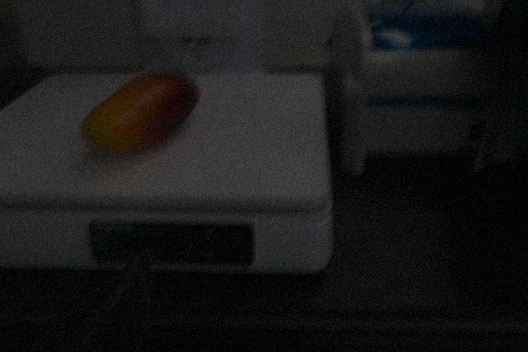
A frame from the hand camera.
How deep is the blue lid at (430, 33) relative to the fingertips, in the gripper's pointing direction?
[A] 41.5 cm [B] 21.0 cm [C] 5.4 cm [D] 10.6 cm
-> A
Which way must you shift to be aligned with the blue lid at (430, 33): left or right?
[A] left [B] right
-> B
